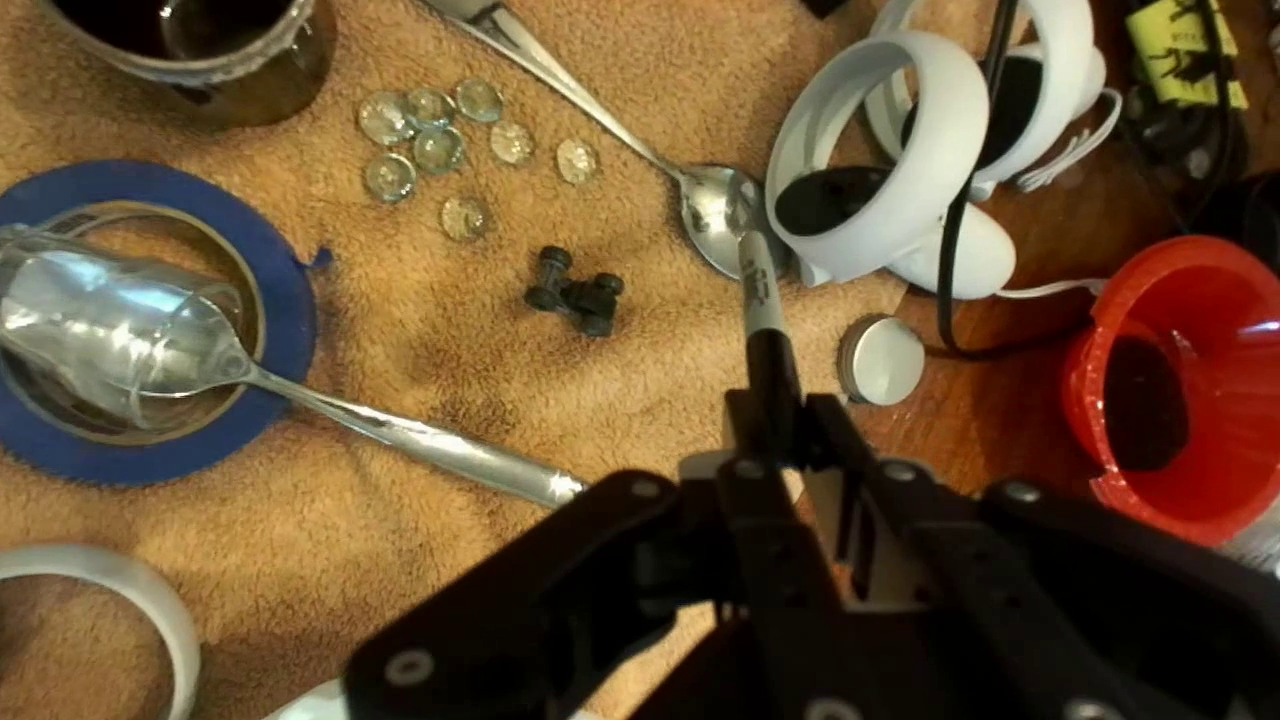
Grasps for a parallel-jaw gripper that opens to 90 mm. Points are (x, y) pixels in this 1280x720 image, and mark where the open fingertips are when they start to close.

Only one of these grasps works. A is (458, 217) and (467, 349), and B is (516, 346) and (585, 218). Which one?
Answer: B

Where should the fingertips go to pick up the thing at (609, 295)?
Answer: [[545, 328], [564, 233]]

